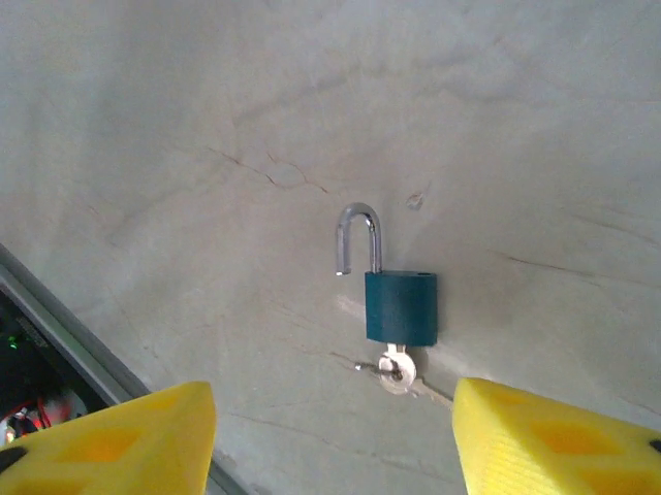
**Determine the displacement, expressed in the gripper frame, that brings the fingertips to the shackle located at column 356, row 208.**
0.4 inches to the right; 0.7 inches up; 3.1 inches forward

